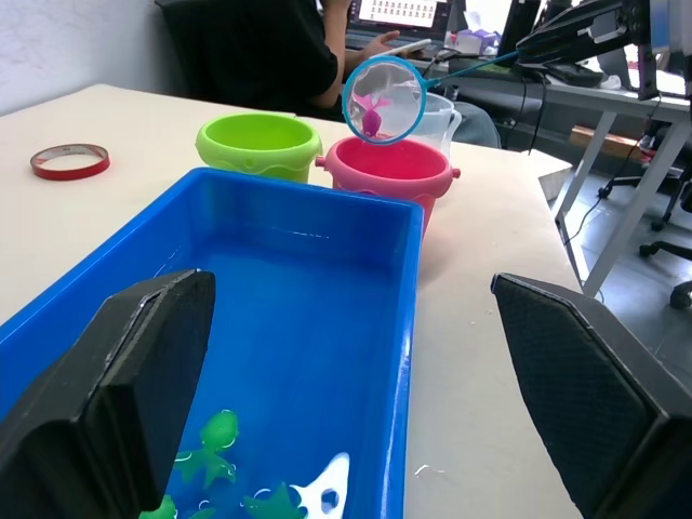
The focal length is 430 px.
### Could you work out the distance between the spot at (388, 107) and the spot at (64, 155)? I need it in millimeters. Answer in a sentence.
The distance from the spot at (388, 107) to the spot at (64, 155) is 451 mm.

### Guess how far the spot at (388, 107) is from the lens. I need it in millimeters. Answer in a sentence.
In camera coordinates, the spot at (388, 107) has a depth of 392 mm.

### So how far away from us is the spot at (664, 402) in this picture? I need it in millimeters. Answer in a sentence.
In this image, the depth of the spot at (664, 402) is roughly 55 mm.

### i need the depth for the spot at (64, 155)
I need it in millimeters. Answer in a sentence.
From the viewpoint of this photo, the spot at (64, 155) is 565 mm away.

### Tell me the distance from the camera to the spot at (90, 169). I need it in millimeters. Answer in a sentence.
The spot at (90, 169) sits 516 mm from the camera.

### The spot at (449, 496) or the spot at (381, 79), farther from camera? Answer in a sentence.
For the spot at (449, 496) versus the spot at (381, 79), the deeper object is the spot at (381, 79).

